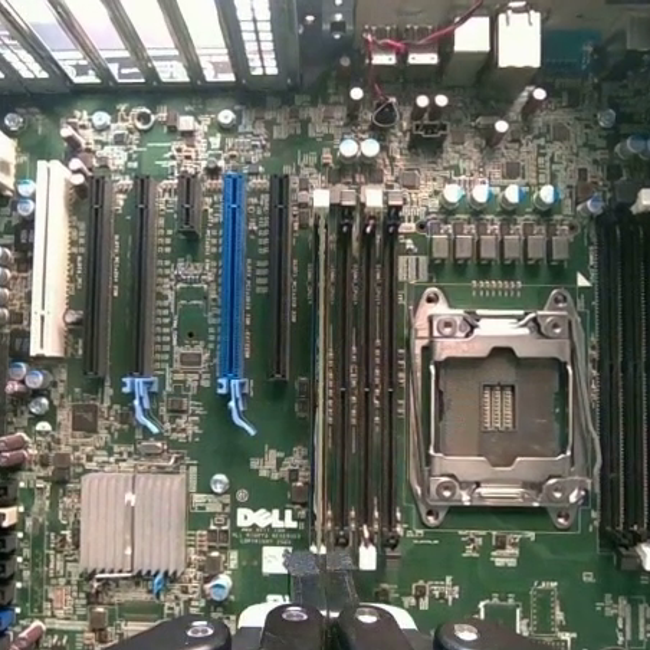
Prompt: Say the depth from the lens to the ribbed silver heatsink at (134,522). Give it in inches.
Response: 9.6 in

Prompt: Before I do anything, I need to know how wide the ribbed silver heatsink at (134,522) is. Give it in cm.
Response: 4.5 cm

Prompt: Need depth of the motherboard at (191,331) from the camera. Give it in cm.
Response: 25.7 cm

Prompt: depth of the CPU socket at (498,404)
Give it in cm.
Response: 24.7 cm

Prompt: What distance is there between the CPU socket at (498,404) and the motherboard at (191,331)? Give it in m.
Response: 0.139 m

